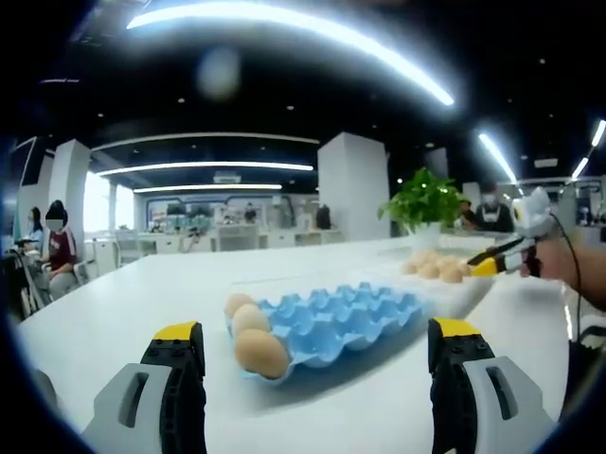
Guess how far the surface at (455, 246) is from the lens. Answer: 0.84 m.
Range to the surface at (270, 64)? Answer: 1.83 m.
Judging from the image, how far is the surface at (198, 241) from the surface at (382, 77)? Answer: 3.32 m.
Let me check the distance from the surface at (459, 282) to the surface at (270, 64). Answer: 2.75 m.
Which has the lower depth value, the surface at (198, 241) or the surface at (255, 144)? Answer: The surface at (198, 241).
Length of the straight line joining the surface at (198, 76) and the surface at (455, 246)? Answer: 3.15 m.
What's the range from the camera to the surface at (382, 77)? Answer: 2.07 m.
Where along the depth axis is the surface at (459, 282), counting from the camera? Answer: 0.26 m.
